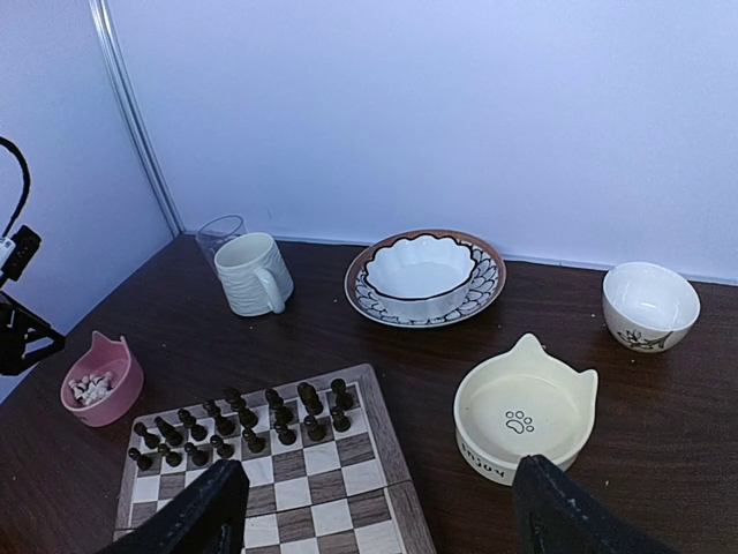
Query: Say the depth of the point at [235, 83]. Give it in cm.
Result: It's roughly 58.8 centimeters from the lens.
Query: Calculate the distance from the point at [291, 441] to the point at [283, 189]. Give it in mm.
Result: I get 475 millimeters.
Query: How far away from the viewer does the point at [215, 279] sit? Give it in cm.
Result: Close to 64.3 centimeters.
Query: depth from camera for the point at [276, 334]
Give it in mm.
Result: I'd estimate 502 millimeters.
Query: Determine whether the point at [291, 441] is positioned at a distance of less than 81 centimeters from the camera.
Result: yes
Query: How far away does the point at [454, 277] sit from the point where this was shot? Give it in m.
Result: It's about 0.500 meters away.
